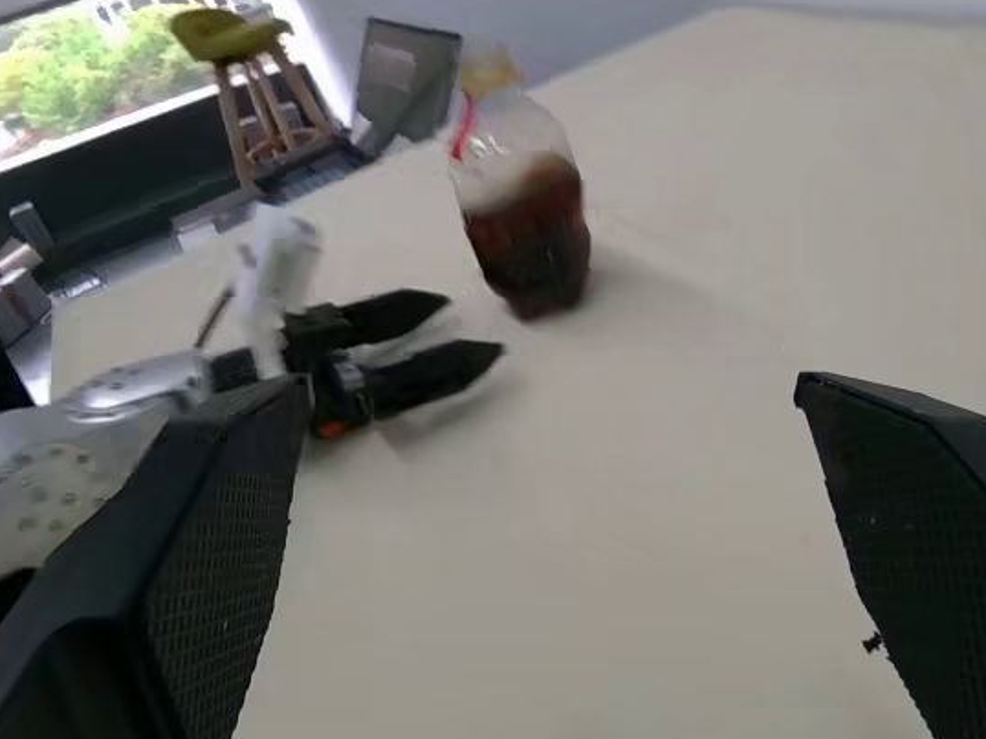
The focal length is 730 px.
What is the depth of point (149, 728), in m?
0.060
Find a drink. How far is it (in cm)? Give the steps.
Location: (530, 239)
Edges: (477, 254), (583, 223)
Size in pixels = sqrt((583 - 477)**2 + (254 - 223)**2) = 110 px
Real size ~ 6.0 cm
Distance from the camera = focal length * real size / size in pixels = 730 * 6.0 / 110 = 39.8 cm
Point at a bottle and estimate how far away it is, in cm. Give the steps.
Location: (514, 169)
Edges: (482, 49), (552, 311)
Size in pixels = sqrt((552 - 482)**2 + (311 - 49)**2) = 271 px
Real size ~ 14.6 cm
Distance from the camera = focal length * real size / size in pixels = 730 * 14.6 / 271 = 39.3 cm
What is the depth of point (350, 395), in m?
0.345
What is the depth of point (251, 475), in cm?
7.8
